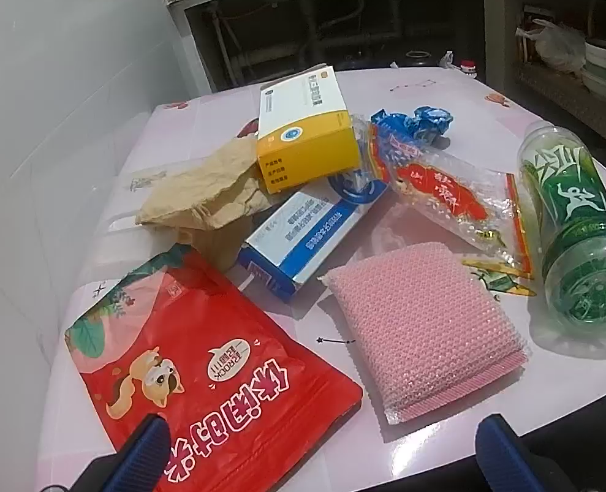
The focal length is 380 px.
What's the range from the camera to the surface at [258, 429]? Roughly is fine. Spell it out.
Nineteen centimetres.
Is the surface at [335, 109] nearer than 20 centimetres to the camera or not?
No.
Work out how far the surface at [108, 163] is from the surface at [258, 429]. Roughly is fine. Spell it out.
Fifty centimetres.
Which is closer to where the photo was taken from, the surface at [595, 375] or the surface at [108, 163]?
The surface at [595, 375].
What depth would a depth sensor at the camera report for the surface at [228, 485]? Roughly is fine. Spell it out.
Sixteen centimetres.
